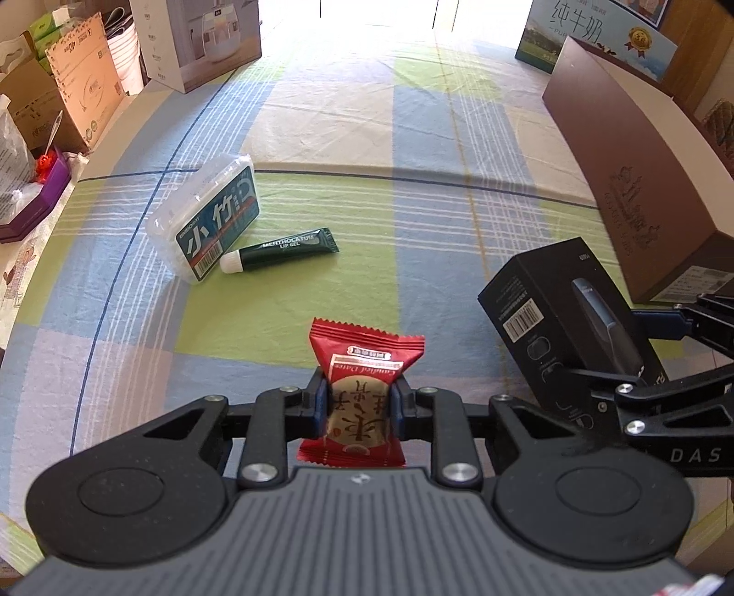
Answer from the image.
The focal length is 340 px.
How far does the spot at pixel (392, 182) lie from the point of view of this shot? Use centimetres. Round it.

The spot at pixel (392, 182) sits about 28 centimetres away.

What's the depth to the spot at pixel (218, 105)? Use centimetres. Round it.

Depth: 33 centimetres.

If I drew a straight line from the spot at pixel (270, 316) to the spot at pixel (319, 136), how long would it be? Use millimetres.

I'd say 188 millimetres.

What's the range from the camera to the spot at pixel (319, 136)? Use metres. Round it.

About 0.30 metres.

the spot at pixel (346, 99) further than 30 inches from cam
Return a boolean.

False

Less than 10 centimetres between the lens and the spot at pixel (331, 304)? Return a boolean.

False

